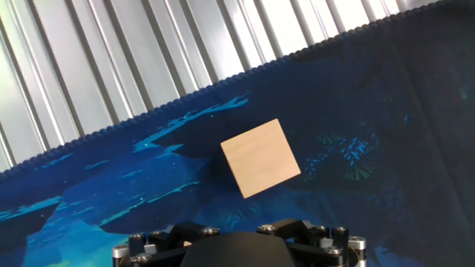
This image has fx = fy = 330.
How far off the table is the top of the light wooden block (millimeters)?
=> Its top is 60 mm up.
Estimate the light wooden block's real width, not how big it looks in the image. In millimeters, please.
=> That'd be about 61 mm.
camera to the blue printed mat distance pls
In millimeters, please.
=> Approximately 396 mm.
